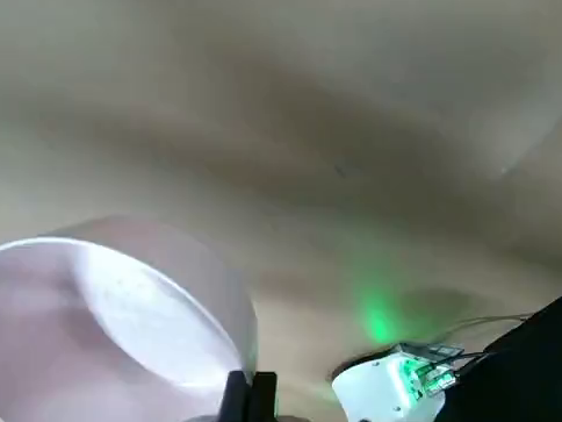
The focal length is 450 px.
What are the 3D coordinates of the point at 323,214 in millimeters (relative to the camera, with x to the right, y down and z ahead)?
(45, 4, 484)

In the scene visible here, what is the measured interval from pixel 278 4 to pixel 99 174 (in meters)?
0.211

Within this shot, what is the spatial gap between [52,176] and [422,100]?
33.1 centimetres

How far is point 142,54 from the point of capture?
0.331 m

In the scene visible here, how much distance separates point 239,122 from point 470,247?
358 millimetres

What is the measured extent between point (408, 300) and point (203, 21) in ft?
1.577

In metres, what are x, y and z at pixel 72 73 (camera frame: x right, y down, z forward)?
(-0.153, -0.100, 0.333)

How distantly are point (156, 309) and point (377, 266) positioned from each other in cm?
41.0

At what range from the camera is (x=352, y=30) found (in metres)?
0.345

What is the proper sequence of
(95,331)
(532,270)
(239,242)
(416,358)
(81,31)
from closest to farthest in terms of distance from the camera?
(95,331), (81,31), (239,242), (532,270), (416,358)

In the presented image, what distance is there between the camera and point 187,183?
424mm

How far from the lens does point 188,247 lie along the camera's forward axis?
0.163 m

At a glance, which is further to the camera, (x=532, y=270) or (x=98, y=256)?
(x=532, y=270)

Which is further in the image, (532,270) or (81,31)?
(532,270)

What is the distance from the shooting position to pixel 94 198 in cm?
41.8

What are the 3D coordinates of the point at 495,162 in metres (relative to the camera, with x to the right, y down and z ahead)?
(0.223, -0.051, 0.470)

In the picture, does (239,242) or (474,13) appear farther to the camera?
(239,242)

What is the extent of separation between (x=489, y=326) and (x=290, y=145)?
0.549 meters

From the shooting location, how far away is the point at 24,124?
0.354 m

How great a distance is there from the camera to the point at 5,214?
41.3 centimetres

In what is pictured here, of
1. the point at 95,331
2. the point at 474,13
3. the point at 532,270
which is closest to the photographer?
the point at 95,331

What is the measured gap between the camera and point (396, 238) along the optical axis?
0.537m

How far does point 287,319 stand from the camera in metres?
0.626
